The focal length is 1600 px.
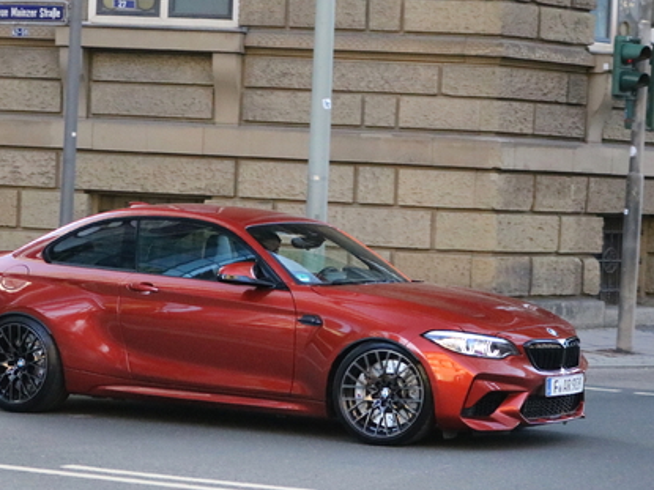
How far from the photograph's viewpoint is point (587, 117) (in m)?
18.5

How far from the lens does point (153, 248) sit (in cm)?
1036

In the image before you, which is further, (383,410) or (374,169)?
(374,169)

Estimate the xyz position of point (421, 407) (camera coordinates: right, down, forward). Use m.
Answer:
(0.55, 0.94, 9.28)

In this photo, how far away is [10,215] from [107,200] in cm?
115

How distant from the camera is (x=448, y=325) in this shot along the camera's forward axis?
9265mm

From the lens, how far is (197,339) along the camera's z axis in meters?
9.93

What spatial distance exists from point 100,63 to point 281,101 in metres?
2.13

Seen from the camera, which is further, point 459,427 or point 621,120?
point 621,120

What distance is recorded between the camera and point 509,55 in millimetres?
17333

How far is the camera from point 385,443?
9.44m

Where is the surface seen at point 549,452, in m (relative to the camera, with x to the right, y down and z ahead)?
(1.32, 1.23, 9.46)

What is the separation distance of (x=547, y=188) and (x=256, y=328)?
885cm

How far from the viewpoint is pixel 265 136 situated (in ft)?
58.6

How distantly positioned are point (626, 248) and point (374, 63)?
360 cm

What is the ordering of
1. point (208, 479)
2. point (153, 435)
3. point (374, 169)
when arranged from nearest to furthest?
point (208, 479), point (153, 435), point (374, 169)

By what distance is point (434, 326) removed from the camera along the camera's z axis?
9273mm

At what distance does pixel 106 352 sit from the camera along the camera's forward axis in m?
10.3

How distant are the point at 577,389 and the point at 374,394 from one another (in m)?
1.29

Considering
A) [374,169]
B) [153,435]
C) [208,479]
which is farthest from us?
[374,169]

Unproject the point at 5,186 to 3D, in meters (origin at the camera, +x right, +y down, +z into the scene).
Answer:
(-3.67, -0.67, 18.32)

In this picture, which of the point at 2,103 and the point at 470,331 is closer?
the point at 470,331

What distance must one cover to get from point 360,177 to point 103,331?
308 inches
